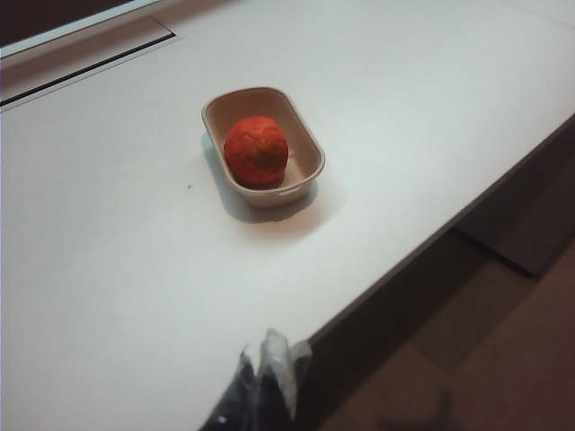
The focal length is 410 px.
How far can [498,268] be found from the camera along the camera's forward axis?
1.27m

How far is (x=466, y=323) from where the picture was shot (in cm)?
116.1

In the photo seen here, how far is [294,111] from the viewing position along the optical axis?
0.50 meters

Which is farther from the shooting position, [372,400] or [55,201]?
[372,400]

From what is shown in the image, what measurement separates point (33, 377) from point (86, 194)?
0.21 m

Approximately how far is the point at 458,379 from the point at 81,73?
42.66 inches

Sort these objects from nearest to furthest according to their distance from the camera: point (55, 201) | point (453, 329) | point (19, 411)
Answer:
point (19, 411) < point (55, 201) < point (453, 329)

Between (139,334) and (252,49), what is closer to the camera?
(139,334)

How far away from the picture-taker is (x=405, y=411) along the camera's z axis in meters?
1.02

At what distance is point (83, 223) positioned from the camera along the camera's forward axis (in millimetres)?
457

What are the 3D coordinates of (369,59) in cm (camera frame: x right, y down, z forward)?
(12.0, -25.2, 65.6)

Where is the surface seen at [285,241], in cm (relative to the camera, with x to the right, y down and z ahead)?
(-1.1, 2.6, 43.8)

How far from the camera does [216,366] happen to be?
0.36m

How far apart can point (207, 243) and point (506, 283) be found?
1.10 meters

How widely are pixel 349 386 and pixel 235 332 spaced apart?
0.79 m

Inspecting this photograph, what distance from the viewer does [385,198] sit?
1.551 feet

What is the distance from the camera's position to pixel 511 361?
3.578 ft
